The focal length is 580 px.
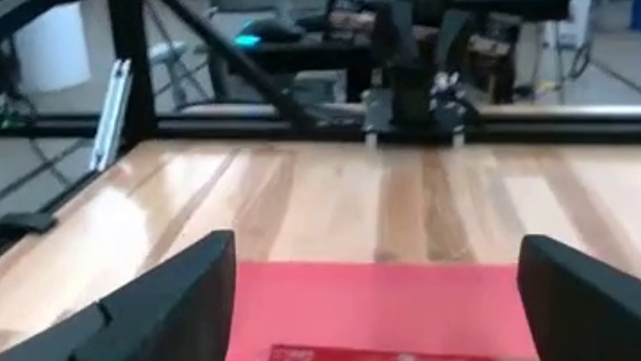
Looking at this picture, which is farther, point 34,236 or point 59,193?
point 59,193

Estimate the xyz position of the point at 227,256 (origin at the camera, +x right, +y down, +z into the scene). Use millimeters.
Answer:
(-16, 13, 99)

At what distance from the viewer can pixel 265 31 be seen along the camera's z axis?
1.111 metres

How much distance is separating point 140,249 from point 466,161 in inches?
14.74

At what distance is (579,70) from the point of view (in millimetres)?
4738

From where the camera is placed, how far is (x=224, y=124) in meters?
0.781

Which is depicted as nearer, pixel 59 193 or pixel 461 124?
pixel 59 193

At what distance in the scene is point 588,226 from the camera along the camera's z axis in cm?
52.0

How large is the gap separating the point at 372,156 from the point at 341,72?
1.480ft

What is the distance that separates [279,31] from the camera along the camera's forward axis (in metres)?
1.108

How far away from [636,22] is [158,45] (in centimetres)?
613.1

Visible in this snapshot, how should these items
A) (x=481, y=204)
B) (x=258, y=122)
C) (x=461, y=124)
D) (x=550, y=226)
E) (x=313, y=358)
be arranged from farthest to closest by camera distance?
1. (x=258, y=122)
2. (x=461, y=124)
3. (x=481, y=204)
4. (x=550, y=226)
5. (x=313, y=358)

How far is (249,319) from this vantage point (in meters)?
0.369

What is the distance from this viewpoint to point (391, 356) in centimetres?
34.4

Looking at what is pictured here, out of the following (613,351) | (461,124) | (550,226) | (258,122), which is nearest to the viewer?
(613,351)

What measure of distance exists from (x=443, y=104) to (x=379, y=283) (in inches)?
17.34

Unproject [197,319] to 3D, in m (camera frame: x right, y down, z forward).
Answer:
(-0.018, 0.020, 0.084)

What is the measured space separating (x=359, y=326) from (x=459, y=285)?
0.065 metres

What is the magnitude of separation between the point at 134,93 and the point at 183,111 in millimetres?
91

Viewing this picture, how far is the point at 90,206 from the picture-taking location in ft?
1.950

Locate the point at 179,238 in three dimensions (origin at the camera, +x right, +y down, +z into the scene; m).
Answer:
(-0.125, 0.051, 0.522)

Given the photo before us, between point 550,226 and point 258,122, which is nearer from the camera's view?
point 550,226

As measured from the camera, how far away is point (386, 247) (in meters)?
0.498
